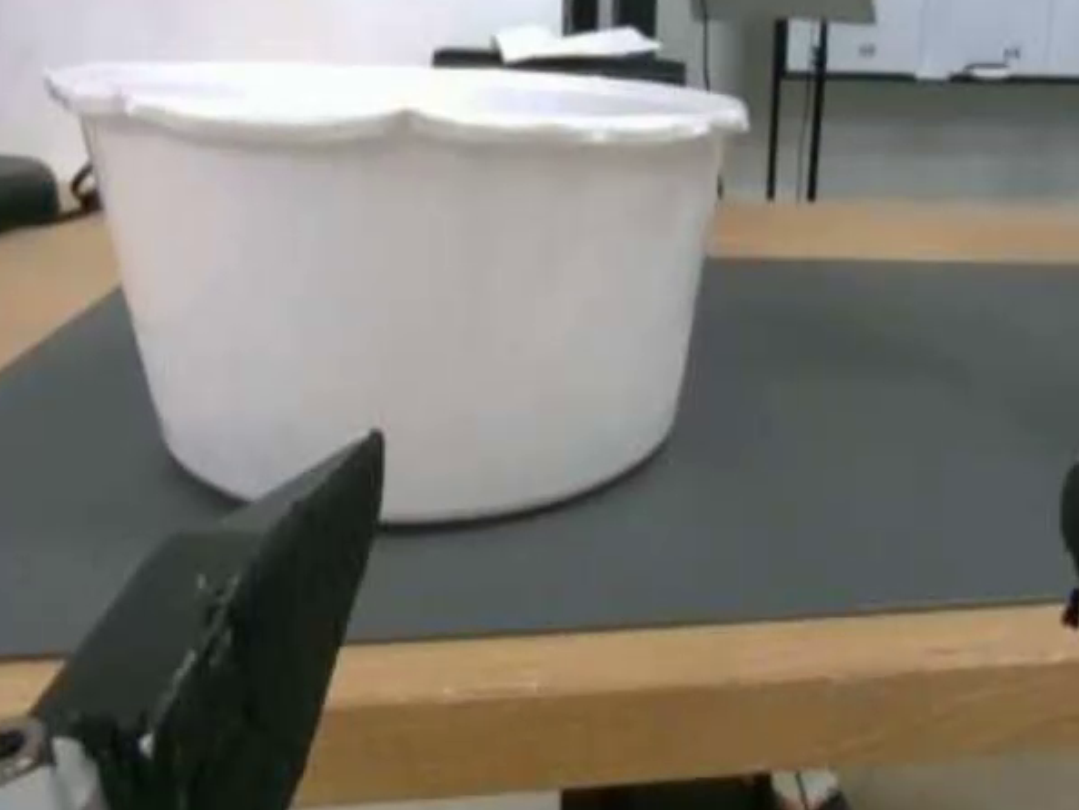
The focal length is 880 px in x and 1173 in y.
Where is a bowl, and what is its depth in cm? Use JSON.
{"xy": [405, 286], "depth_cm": 23.6}
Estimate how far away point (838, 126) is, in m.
3.033
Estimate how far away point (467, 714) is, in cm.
22.3
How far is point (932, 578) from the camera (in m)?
0.269
